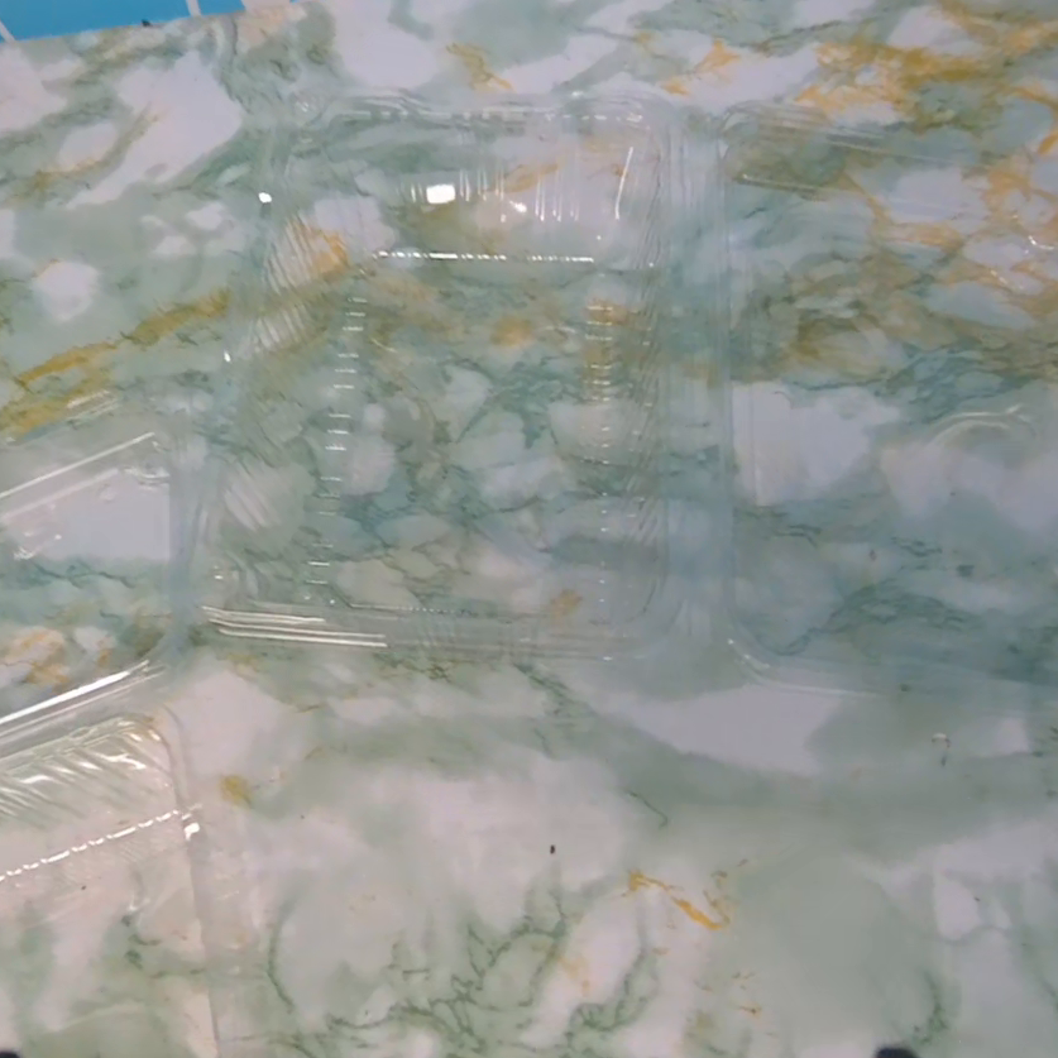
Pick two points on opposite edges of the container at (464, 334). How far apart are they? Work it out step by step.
Real size ≈ 16.6 cm
Edges: (232, 340), (674, 404)
Apparent size = √((674 − 232)² + (404 − 340)²) = 447 px
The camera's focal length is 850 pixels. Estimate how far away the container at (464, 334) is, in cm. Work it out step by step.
Distance from the camera = focal length × real size / apparent size = 850 × 16.6 / 447 = 31.6 cm
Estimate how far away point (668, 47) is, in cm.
34.1
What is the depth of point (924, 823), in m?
0.227
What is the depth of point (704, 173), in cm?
31.5
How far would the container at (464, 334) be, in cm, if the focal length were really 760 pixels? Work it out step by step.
Distance from the camera = focal length × real size / apparent size = 760 × 16.6 / 447 = 28.2 cm
